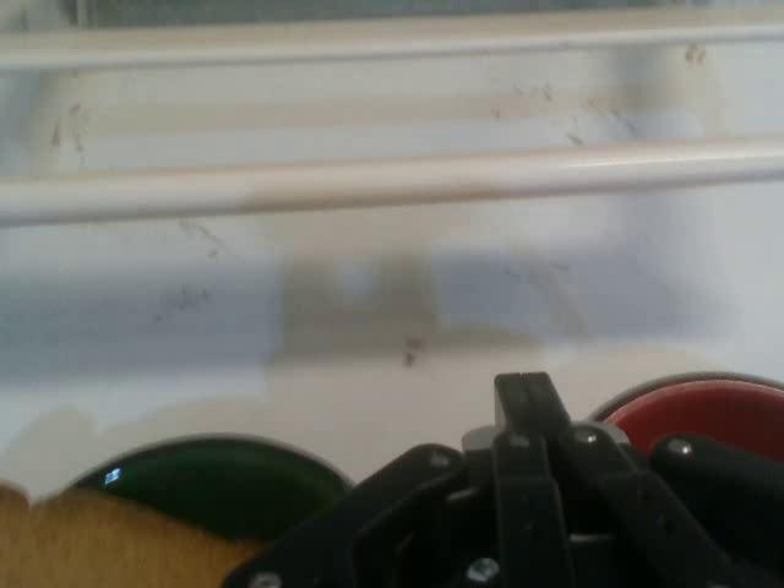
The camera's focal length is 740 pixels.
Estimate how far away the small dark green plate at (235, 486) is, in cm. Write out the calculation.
Physical size ≈ 3.2 cm
Edge pixels: (199, 526), (228, 436)
Apparent size = √((228 - 199)² + (526 - 436)²) = 95 px
Depth = focal length × physical size / apparent size = 740 × 3.2 / 95 = 24.9 cm
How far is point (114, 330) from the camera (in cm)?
36.0
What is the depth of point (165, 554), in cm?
24.3
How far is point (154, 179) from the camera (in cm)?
24.8
